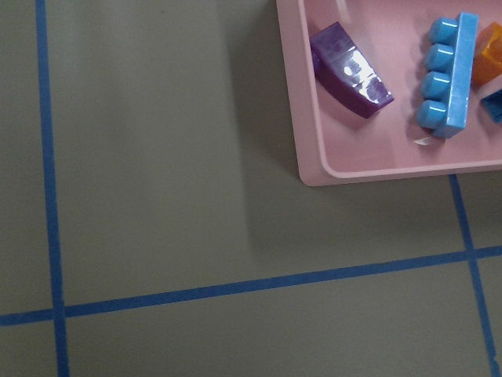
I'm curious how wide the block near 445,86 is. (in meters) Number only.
0.040
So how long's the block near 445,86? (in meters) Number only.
0.121
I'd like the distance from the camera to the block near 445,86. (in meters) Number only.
0.360
